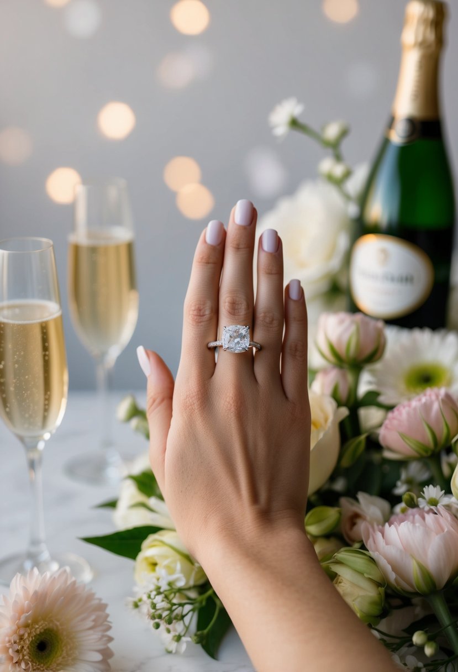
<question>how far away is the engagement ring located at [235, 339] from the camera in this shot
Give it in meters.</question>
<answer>around 0.516 meters</answer>
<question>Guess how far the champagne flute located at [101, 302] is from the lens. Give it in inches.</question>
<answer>around 28.4 inches</answer>
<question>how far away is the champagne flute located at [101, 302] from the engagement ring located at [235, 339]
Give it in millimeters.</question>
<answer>around 224 millimeters</answer>
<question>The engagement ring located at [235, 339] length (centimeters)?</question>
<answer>around 2.6 centimeters</answer>
